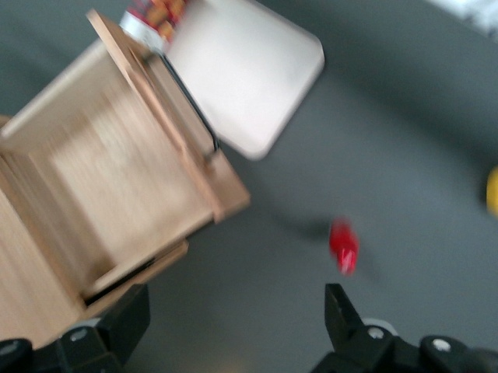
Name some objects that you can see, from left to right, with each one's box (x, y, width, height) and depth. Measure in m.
wooden drawer box: [0, 12, 249, 334], 0.439 m
red snack package: [120, 0, 68, 51], 0.571 m
white tray: [166, 0, 158, 159], 0.637 m
red object: [329, 219, 30, 56], 0.532 m

